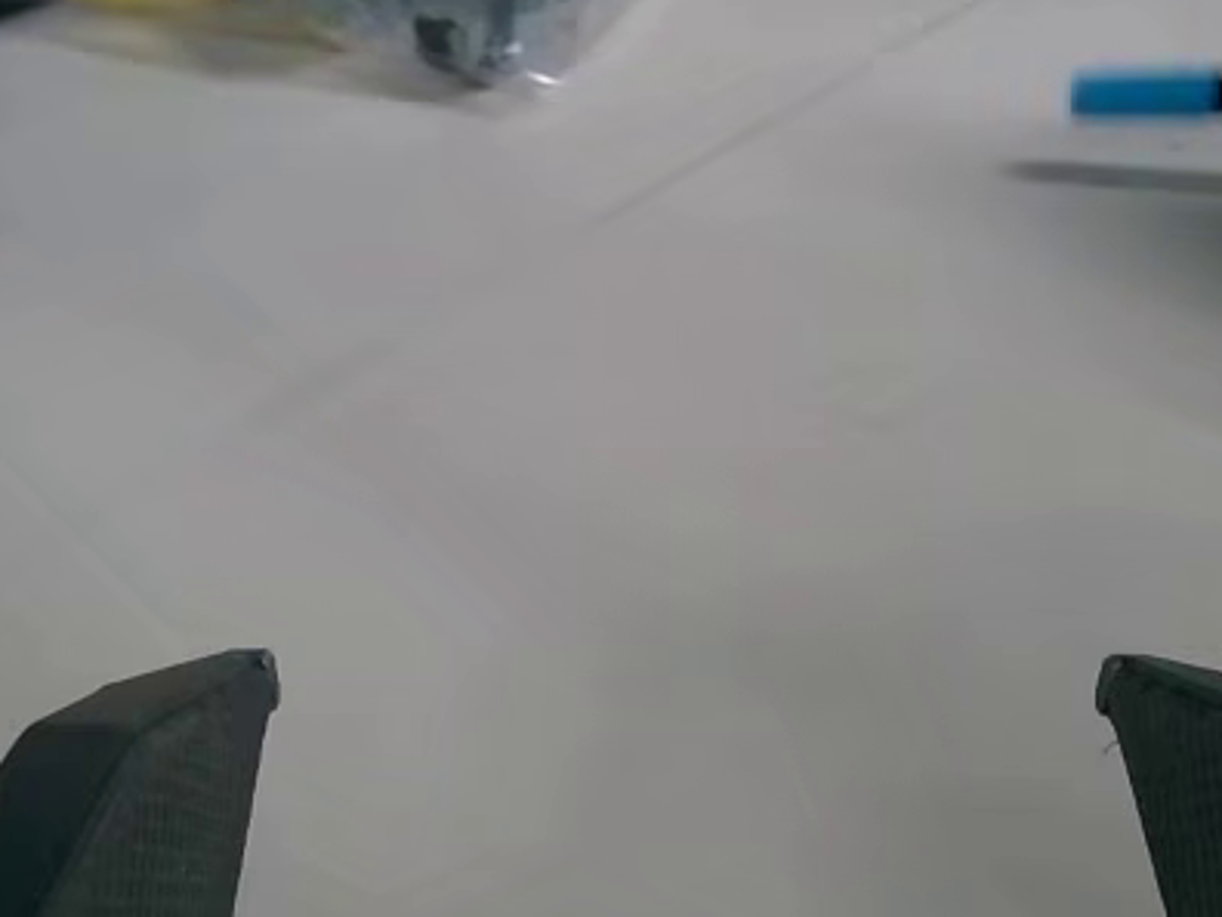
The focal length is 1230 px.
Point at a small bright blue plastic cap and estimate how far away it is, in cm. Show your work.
Pixel: (1103, 94)
Endpoints: (1072, 95), (1217, 95)
Size in the image = 1217 − 1072 = 145 px
True size ≈ 3.7 cm
Distance = focal length × true size / size in the image = 1230 × 3.7 / 145 = 31.4 cm
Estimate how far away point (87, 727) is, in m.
0.077
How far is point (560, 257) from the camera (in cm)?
33.1
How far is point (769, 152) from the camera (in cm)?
35.9
